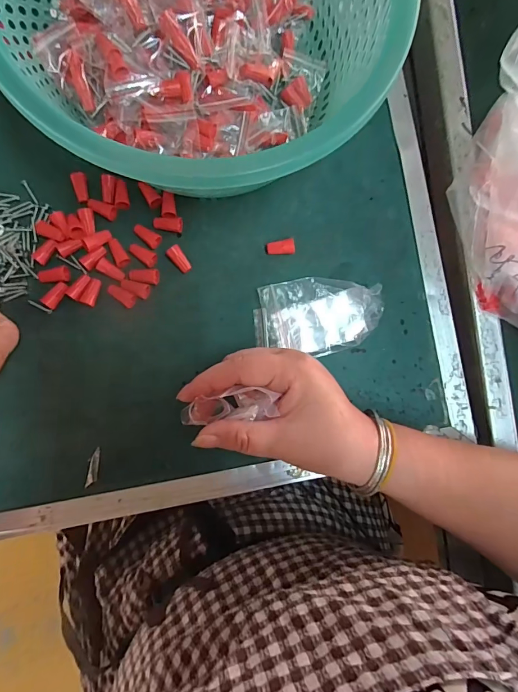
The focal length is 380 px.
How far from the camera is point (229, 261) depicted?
0.327 meters

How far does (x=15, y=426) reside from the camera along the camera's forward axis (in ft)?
1.003

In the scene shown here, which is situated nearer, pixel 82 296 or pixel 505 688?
pixel 505 688

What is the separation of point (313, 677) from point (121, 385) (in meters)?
0.228

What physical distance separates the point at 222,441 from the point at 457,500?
0.555 ft

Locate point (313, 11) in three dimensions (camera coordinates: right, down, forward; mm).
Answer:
(48, -290, 333)

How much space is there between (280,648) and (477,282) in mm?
307

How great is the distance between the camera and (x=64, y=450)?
0.307 meters

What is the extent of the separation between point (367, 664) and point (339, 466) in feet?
0.317

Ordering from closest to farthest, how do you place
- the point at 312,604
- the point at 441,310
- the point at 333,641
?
the point at 333,641 → the point at 312,604 → the point at 441,310

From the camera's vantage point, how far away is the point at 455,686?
170mm

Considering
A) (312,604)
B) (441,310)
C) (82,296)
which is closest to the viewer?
(312,604)

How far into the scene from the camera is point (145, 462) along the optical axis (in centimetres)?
30.9

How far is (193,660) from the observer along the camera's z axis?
0.771ft

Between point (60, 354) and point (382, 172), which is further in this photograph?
point (382, 172)

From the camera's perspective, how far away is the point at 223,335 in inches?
12.63

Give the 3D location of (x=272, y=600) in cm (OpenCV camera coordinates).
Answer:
(0.8, 15.7, 23.7)

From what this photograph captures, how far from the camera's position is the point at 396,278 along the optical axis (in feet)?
1.099

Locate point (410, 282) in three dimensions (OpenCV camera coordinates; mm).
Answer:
(134, -56, 338)

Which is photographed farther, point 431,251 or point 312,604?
point 431,251

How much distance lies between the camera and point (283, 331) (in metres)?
0.318

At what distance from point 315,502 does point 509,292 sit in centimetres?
27.3

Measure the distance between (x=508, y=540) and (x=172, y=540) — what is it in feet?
0.920
